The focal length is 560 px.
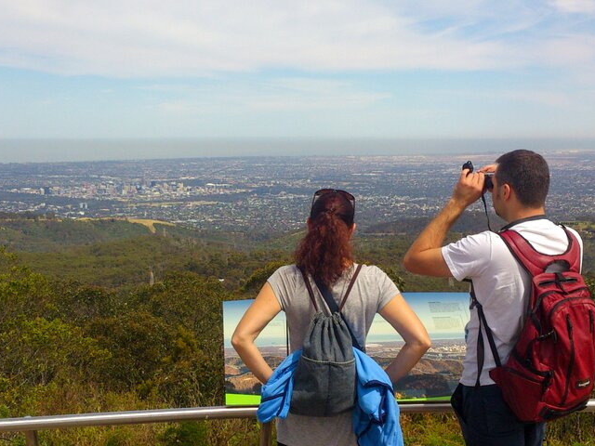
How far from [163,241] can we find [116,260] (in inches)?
422

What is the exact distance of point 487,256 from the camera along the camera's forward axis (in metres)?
1.53

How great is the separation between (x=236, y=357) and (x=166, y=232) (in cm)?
6014

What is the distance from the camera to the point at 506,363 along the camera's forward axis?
153 centimetres

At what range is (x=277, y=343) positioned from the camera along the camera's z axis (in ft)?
5.83

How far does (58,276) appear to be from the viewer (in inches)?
1282

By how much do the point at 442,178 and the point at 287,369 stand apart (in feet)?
160

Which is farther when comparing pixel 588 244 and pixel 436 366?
pixel 588 244

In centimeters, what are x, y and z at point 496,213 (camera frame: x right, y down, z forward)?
(61, -3, 170)

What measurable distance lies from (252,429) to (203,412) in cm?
72

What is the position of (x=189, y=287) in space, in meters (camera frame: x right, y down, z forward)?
(-3.68, 2.20, 19.28)

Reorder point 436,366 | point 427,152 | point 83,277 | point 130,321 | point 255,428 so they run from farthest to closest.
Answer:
point 427,152 > point 83,277 > point 130,321 > point 255,428 > point 436,366

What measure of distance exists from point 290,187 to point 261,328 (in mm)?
72511

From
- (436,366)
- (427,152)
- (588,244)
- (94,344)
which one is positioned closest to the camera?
(436,366)

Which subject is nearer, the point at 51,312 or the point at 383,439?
the point at 383,439

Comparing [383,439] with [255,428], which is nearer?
[383,439]

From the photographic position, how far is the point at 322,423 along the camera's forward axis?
5.08ft

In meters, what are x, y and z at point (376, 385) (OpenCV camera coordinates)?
(0.21, 0.44, 1.51)

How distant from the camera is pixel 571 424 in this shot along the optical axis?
319cm

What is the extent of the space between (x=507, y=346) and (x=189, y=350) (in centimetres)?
1402

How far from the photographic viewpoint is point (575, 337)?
145 cm

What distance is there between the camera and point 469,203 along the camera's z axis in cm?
171

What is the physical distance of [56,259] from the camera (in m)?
40.9
